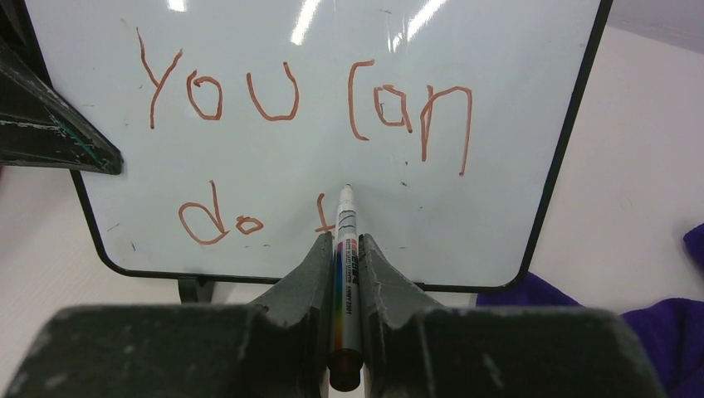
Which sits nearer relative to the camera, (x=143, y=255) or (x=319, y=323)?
(x=319, y=323)

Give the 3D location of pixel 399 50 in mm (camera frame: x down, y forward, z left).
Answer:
(-74, 178, -25)

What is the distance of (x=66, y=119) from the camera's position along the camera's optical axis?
0.199m

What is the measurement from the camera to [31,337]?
0.252 metres

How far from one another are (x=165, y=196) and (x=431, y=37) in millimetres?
181

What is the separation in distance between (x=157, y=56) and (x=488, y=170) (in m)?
0.190

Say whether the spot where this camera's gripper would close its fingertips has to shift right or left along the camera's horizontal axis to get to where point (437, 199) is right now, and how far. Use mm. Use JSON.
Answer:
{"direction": "right", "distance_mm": 54}

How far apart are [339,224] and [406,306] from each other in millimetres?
97

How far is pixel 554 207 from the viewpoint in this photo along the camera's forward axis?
0.325m

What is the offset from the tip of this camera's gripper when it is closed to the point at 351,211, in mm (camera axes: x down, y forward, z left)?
(-11, 33, -2)

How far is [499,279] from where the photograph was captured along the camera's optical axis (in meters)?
0.244

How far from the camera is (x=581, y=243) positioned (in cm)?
30.8

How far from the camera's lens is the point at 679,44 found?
0.454m

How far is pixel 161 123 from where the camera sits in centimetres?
20.3

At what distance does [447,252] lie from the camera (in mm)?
232

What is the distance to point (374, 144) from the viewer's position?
20.0 centimetres

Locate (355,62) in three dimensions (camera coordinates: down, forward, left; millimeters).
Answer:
(-69, 180, -3)

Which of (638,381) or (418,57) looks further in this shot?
(418,57)

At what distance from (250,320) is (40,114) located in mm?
233

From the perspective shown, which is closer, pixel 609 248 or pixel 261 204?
pixel 261 204

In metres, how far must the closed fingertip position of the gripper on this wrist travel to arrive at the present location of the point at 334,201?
0.070

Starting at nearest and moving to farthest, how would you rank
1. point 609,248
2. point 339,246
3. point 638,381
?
1. point 638,381
2. point 339,246
3. point 609,248

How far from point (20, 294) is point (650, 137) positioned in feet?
1.925

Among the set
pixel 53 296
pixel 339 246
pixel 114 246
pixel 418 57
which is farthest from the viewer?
pixel 53 296

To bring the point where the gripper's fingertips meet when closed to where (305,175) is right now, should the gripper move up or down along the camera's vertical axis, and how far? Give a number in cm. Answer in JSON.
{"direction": "up", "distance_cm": 3.1}

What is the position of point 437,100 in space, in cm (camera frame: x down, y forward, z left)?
(-5.3, 18.9, -4.6)

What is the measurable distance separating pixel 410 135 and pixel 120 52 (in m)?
0.160
